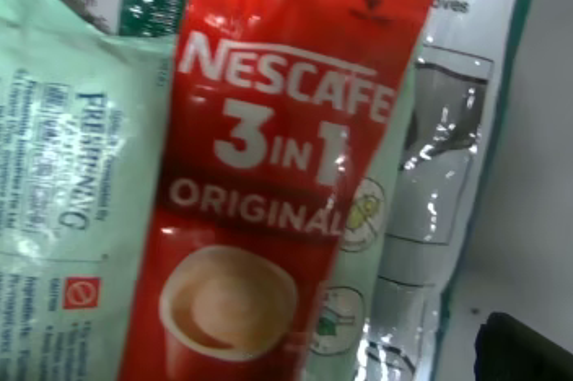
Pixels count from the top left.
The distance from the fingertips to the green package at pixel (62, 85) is 5 cm.
